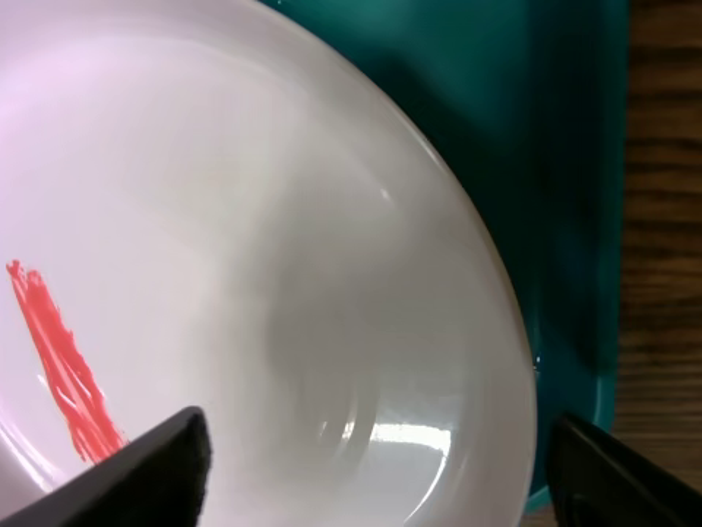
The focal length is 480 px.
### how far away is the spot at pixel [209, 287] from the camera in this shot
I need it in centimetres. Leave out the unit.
12.0

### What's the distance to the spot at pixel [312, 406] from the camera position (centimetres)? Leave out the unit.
12.3

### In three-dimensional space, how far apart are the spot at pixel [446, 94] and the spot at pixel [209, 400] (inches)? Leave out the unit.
3.9

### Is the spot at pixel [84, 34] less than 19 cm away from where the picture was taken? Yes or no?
yes

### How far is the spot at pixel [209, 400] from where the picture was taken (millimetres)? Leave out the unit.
132

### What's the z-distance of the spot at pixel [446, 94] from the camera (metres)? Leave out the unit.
0.100

